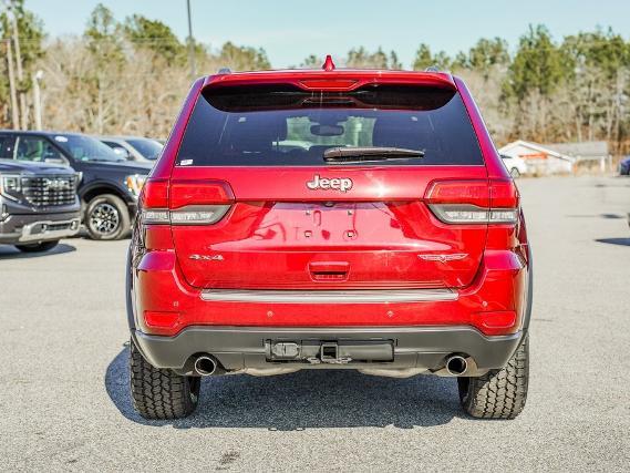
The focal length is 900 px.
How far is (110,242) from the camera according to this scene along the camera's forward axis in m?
15.6

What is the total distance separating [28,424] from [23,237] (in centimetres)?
783

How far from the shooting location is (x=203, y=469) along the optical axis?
3.99 meters

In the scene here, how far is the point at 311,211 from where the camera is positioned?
12.8 ft

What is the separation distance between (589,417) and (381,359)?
1.49m

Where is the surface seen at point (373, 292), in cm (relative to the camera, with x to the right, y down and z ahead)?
(25, 25, 389)

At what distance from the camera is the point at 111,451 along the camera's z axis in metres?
4.26

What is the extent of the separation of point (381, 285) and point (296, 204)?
0.51m

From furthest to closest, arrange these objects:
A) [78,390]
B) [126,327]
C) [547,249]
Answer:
[547,249] > [126,327] > [78,390]

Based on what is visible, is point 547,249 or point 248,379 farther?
point 547,249

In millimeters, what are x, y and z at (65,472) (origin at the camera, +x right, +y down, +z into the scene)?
(-1100, 1042, 3978)

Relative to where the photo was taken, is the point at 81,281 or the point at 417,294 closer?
the point at 417,294

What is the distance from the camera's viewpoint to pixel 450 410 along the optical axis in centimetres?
488

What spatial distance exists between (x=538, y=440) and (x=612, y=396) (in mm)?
1051

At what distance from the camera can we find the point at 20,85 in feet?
163

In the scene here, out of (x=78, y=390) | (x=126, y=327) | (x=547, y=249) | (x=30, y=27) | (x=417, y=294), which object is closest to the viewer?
(x=417, y=294)

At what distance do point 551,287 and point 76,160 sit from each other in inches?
360

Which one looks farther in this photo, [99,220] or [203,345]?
[99,220]

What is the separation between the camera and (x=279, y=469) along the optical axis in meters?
3.98

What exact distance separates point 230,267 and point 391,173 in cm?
81

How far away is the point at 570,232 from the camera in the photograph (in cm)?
1716

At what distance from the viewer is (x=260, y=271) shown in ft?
12.8

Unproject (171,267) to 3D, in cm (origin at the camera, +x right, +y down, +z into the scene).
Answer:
(-64, 14, 398)
